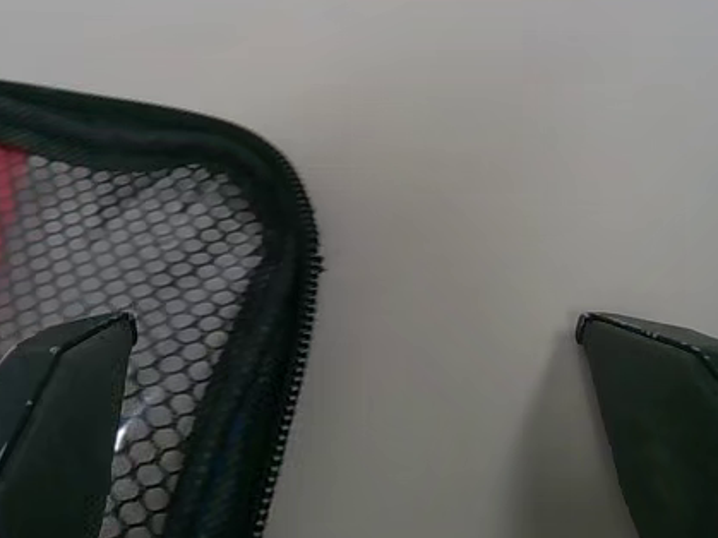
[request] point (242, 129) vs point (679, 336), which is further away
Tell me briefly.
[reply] It's point (242, 129).
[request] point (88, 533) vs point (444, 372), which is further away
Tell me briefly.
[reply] That would be point (444, 372).
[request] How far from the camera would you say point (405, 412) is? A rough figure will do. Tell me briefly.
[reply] 103 mm, roughly.
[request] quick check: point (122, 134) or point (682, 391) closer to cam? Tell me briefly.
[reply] The nearer one is point (682, 391).
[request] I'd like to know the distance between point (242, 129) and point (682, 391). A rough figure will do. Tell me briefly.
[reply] About 92 mm, straight-line.
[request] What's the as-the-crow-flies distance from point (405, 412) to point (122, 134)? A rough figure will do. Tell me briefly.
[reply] 84 mm or so.
